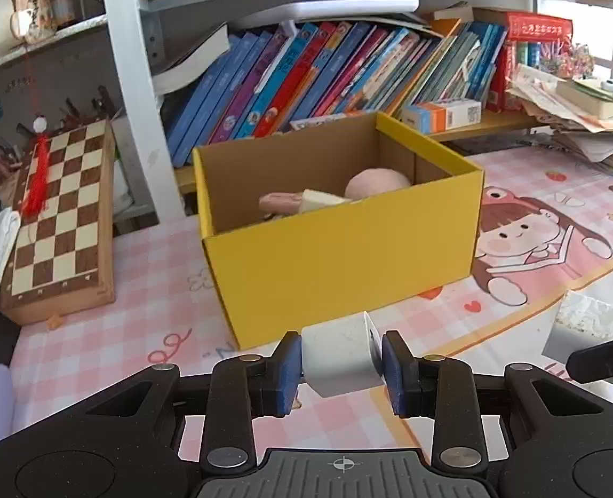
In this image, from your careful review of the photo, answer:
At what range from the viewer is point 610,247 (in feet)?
1.242

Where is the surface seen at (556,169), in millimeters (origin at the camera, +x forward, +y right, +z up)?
(560, 413, 133)

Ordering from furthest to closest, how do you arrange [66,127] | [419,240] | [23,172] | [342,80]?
[342,80]
[66,127]
[23,172]
[419,240]

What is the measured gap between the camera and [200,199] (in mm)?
326

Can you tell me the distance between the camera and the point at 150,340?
0.359m

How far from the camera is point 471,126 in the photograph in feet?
2.094

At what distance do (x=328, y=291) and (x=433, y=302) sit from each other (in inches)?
4.15

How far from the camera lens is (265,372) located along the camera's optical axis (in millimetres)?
105

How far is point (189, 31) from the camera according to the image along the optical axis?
2.149ft

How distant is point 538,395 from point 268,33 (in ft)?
1.953

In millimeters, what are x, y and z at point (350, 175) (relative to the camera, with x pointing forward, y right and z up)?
(514, 57, 96)

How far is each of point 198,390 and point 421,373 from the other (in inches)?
2.36

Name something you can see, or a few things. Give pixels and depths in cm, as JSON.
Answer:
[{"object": "small white block", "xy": [338, 360], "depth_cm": 13.9}]

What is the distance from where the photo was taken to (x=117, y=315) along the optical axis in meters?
0.393

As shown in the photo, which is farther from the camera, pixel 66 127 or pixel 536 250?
pixel 66 127

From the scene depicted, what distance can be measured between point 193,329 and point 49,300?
0.175 m

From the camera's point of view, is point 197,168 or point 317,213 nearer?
point 317,213

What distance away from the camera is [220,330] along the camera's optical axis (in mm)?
362
